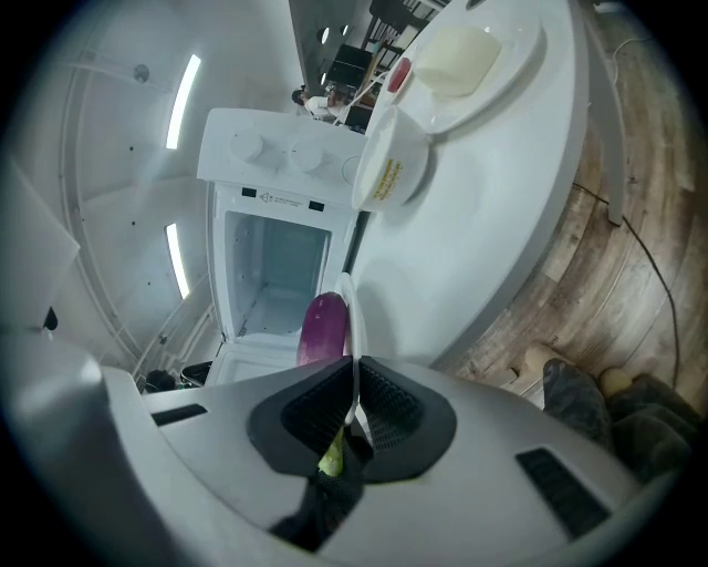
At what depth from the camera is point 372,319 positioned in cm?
19.6

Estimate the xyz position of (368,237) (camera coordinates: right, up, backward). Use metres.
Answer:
(0.018, 0.064, -0.250)

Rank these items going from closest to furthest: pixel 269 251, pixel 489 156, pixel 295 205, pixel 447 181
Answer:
pixel 489 156
pixel 447 181
pixel 295 205
pixel 269 251

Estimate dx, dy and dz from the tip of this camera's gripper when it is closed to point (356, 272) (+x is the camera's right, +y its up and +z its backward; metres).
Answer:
(0.006, 0.064, -0.176)

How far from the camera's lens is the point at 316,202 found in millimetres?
229

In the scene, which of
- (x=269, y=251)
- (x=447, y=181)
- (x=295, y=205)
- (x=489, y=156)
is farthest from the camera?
(x=269, y=251)

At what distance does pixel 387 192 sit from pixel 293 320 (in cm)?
44.3

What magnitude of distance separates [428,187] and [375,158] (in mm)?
77

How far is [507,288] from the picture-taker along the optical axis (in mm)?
65

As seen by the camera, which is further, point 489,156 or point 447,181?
point 447,181

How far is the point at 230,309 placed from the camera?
0.29m

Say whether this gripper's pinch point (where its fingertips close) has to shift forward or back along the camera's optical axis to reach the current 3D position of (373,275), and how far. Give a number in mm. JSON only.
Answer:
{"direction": "forward", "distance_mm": 108}

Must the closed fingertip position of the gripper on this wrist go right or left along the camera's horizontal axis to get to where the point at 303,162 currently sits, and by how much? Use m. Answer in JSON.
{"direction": "left", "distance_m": 0.056}

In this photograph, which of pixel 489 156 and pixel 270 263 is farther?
pixel 270 263

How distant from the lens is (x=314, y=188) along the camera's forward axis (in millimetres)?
196

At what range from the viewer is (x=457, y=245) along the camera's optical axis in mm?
91

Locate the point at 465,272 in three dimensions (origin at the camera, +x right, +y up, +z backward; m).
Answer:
(0.060, 0.004, -0.083)

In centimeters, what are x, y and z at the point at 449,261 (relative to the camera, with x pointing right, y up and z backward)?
(5.7, 1.1, -9.6)

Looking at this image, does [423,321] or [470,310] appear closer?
[470,310]

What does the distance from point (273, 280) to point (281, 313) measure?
138mm

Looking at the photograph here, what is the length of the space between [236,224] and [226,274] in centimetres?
9.0

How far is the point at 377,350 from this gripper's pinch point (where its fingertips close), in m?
0.07

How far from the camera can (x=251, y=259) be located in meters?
0.43

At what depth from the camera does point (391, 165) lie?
9.8 centimetres

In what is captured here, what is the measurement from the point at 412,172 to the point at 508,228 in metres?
0.08

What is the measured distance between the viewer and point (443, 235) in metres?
0.10

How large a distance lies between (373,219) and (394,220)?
7.1 centimetres
